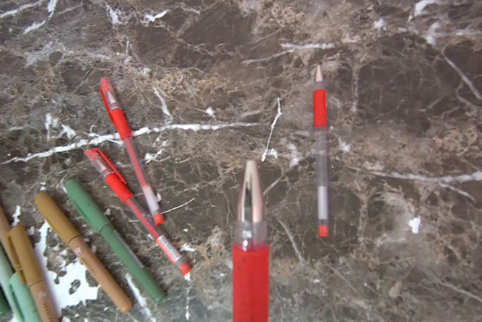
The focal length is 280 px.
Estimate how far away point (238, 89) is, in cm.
25.9
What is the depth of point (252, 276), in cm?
8.5
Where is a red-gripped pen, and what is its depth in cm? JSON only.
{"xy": [250, 270], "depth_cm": 8.5}
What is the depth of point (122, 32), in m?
0.294
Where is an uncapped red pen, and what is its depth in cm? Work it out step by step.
Location: (320, 148)
Edges: (318, 65), (323, 237)
Apparent span = √((323 - 318)² + (237 - 65)²) = 172 px
Physical span ≈ 13.5 cm
Depth = focal length × physical span / apparent span = 280 × 13.5 / 172 = 22.0 cm
